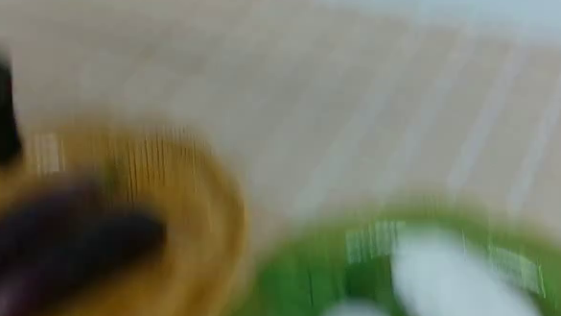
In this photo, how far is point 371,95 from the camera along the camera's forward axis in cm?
61.1

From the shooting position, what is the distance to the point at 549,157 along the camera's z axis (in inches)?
21.56

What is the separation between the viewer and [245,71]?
0.649 m

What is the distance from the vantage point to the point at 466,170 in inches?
21.14

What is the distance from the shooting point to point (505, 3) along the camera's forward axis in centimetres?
65.9

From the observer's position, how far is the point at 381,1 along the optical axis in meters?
0.713

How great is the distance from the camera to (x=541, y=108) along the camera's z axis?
23.06 inches

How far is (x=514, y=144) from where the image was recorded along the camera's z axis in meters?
0.555

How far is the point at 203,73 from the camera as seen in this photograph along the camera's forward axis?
64.9 centimetres
